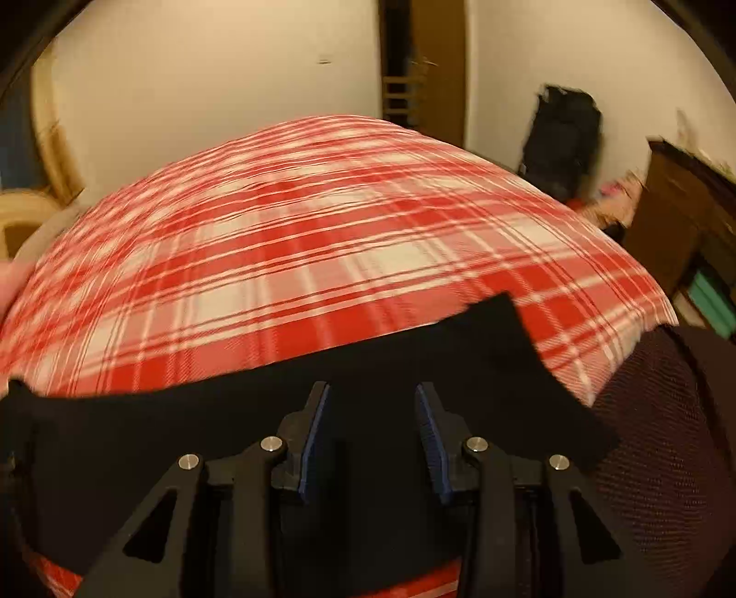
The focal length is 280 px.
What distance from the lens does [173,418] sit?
0.498 ft

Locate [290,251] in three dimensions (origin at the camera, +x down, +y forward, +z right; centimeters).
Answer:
(-6.7, 27.9, -8.2)

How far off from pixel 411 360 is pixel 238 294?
6.46 inches

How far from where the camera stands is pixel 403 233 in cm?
28.4

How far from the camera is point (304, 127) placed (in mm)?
897

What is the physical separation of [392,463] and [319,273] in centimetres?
17.3

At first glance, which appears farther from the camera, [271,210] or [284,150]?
[284,150]

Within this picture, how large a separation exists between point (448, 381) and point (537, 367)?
0.064 m

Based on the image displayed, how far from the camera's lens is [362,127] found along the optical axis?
776 millimetres

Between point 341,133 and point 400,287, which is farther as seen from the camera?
point 341,133

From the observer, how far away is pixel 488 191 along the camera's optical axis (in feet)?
1.206

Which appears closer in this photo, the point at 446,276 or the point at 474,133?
the point at 446,276

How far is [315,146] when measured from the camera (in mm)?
622

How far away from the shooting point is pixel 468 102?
2.034 meters

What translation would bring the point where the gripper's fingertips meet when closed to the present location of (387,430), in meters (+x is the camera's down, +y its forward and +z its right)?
(0.026, 0.017, 0.008)

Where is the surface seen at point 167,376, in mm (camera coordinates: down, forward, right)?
(47, 177, -160)

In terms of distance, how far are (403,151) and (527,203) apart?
31.5 centimetres

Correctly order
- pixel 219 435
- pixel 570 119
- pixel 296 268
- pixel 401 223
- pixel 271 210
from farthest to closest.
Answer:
pixel 570 119
pixel 271 210
pixel 401 223
pixel 296 268
pixel 219 435

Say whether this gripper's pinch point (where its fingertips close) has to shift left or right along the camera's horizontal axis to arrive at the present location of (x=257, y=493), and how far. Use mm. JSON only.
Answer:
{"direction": "left", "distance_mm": 28}

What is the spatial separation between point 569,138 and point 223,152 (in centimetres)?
192.8

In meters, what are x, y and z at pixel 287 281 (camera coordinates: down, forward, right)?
(-0.031, 0.243, -0.074)

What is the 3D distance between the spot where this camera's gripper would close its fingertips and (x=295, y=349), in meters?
0.083

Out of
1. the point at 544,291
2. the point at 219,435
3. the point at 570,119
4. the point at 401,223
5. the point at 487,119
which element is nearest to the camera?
the point at 219,435

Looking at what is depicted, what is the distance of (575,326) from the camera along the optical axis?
0.606 feet

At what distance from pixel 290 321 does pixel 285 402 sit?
6.9 cm

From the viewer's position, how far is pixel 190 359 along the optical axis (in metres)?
0.188

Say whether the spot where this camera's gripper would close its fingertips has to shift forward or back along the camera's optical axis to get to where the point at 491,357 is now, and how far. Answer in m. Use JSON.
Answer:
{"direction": "forward", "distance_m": 0.043}
